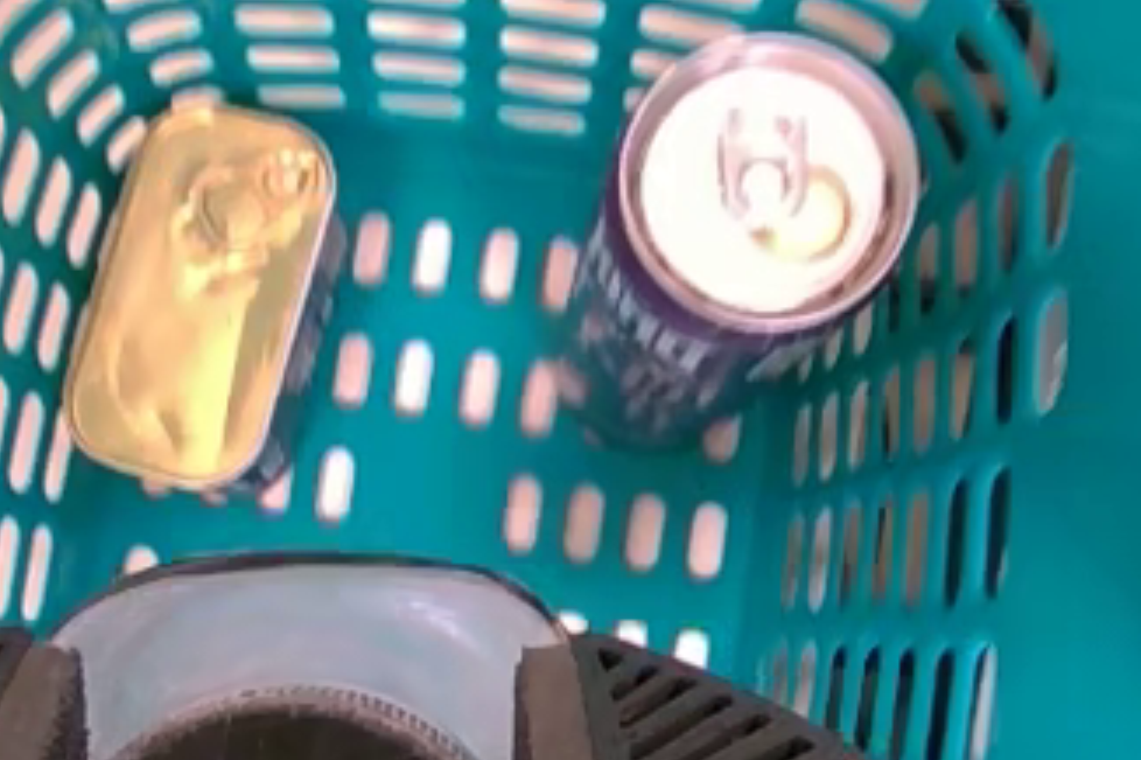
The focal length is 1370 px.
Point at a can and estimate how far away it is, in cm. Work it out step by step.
Position in the image: (757, 211)
Opposite edges: (603, 201), (872, 291)
Size in the image = √((872 - 603)² + (291 - 201)²) = 284 px
True size ≈ 5.1 cm
Distance from the camera = focal length × true size / size in the image = 1370 × 5.1 / 284 = 24.6 cm
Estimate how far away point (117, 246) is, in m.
0.363
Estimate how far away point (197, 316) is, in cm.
35.9
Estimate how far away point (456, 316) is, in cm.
40.5
